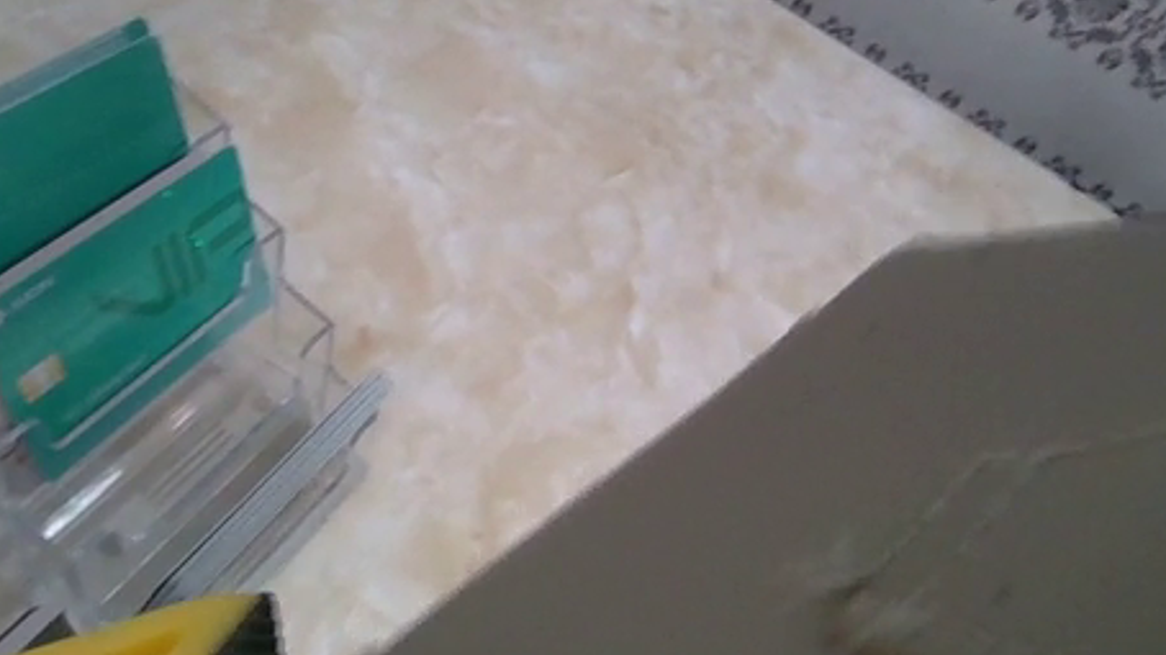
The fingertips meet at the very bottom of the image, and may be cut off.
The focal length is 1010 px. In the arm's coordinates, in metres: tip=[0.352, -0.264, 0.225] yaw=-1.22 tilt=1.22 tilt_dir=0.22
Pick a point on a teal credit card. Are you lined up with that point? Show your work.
Teal credit card: at (96, 330)
Spot straight below the gripper: below the picture
Gap right in the picture: about -0.065 m
Gap up in the picture: about 0.120 m
Picture right, in the arm's axes = (cos(yaw), sin(yaw)) = (cos(-1.22), sin(-1.22)) = (0.344, -0.939)
Picture up, in the arm's axes = (-sin(yaw), cos(yaw)) = (0.939, 0.344)
Move = gap right * picture right + gap up * picture up = -0.065 * (0.344, -0.939) + 0.120 * (0.939, 0.344) = (0.090, 0.102) m
Goal = tip + move = (0.352, -0.264) + (0.090, 0.102) = (0.442, -0.162) m
Length of the move = sqrt(0.090^2 + 0.102^2) = 0.136 m
Lined up (within 0.02 m)? 0.136 >= 0.02, so no
